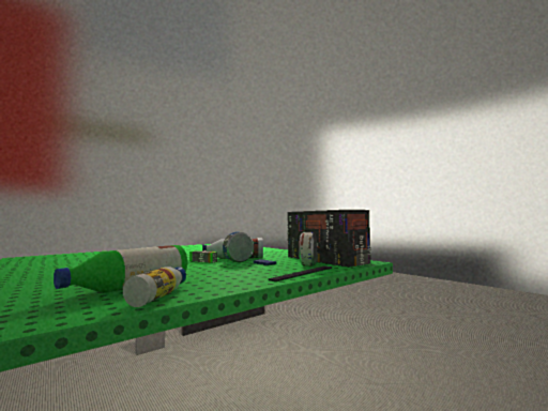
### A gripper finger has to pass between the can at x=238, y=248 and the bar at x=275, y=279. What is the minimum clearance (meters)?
0.209

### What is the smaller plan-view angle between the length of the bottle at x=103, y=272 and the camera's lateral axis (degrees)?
54

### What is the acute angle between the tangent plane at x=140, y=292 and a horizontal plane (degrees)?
90

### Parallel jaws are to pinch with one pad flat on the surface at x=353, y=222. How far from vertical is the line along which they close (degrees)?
90

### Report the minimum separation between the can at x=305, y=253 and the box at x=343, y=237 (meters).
0.017

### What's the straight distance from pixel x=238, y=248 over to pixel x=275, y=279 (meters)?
0.259

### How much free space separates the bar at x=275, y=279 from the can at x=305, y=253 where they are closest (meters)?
0.020

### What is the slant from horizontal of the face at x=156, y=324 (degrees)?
90

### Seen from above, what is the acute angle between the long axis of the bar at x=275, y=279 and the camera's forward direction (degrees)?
44

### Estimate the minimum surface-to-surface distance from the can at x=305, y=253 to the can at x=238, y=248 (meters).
0.147

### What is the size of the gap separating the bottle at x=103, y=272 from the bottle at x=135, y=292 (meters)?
0.030

